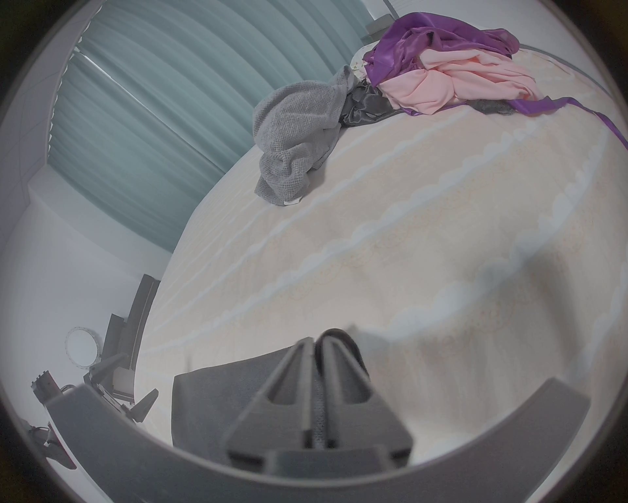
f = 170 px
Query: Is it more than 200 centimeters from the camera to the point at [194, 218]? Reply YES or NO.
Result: NO
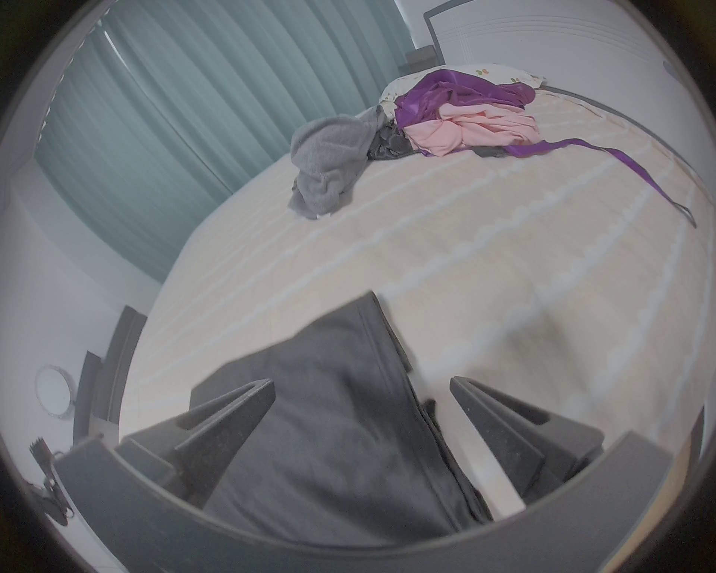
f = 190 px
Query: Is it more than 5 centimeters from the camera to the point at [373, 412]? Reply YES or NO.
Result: YES
